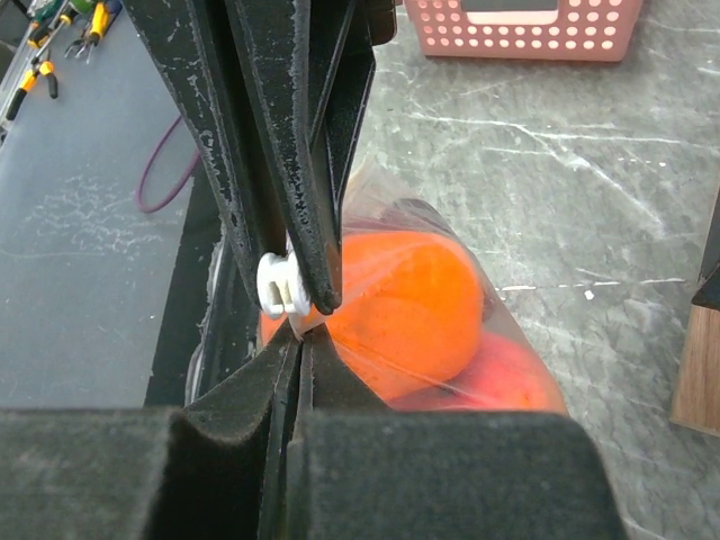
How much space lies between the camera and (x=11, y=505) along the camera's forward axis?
0.093 ft

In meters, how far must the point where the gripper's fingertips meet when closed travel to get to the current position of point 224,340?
0.32

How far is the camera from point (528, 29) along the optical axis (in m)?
0.45

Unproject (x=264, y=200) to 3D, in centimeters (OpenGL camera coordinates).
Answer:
(-2.1, 1.5, -10.8)

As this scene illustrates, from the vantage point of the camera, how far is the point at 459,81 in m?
0.50

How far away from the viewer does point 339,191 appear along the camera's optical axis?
5.13 inches

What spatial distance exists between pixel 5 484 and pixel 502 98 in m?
0.51

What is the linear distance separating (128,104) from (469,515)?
29.01 inches

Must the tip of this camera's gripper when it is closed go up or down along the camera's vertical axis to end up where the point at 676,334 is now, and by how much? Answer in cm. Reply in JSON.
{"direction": "down", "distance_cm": 2.6}

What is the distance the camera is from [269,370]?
0.323ft

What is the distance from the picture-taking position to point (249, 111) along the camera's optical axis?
0.10 meters

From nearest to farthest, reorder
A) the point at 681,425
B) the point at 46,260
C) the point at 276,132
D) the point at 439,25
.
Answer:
the point at 276,132 → the point at 681,425 → the point at 439,25 → the point at 46,260

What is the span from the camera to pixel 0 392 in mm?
495

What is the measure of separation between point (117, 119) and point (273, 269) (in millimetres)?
645

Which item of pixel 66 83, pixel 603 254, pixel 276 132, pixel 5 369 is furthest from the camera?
pixel 66 83

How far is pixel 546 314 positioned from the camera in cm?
38.1

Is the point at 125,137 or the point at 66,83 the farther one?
the point at 66,83

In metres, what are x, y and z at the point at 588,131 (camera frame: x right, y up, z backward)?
(0.198, 0.121, -0.437)

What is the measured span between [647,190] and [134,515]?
44.9 cm

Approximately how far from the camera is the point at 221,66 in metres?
0.10

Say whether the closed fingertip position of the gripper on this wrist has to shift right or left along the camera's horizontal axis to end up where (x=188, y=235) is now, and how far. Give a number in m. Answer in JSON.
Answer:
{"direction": "left", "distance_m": 0.167}

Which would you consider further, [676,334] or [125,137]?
[125,137]

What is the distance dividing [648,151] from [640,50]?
4.43 inches

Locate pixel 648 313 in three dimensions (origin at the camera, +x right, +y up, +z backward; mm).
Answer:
(204, -31, -362)

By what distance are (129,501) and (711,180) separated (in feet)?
1.53

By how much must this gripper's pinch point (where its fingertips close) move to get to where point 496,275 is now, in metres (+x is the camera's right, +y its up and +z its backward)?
(0.127, 0.014, -0.256)

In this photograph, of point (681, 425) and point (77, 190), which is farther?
point (77, 190)
